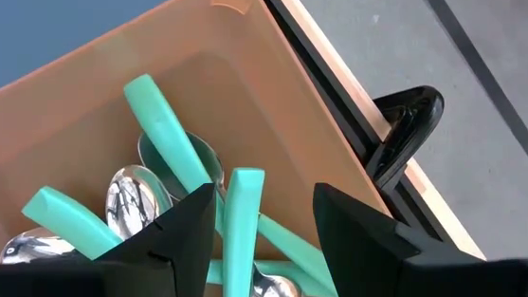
- the teal handle forward distance from tips along the tool axis: 5.0 centimetres
- the teal handle horizontal side vs hand: Left
